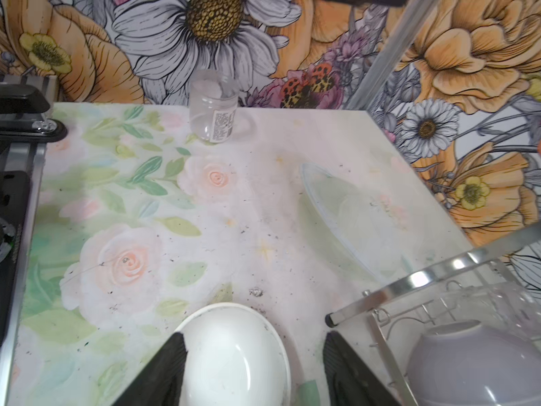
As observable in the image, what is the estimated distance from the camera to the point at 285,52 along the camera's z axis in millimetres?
522

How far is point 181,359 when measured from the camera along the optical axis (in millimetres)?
78

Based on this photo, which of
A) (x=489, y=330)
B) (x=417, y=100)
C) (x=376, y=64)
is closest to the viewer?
(x=489, y=330)

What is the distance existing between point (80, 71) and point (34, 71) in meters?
0.07

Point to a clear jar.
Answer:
(214, 112)

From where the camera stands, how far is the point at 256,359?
0.23 m

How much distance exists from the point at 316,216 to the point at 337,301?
13.2cm

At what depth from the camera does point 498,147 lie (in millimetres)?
471

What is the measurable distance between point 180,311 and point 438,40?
71.5 cm

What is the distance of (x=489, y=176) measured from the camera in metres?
0.48

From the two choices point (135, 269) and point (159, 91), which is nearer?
point (135, 269)

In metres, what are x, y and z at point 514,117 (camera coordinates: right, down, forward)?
(0.435, -0.142, 0.451)

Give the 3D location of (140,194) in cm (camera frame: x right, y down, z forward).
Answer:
(-19.0, -1.1, 31.8)

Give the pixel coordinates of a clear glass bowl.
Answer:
[351, 210]

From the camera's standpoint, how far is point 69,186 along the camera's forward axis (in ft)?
0.96

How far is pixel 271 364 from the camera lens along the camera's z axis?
22.4cm

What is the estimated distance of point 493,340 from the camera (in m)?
0.20

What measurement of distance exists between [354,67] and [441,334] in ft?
1.98

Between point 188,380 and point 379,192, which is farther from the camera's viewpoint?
point 379,192
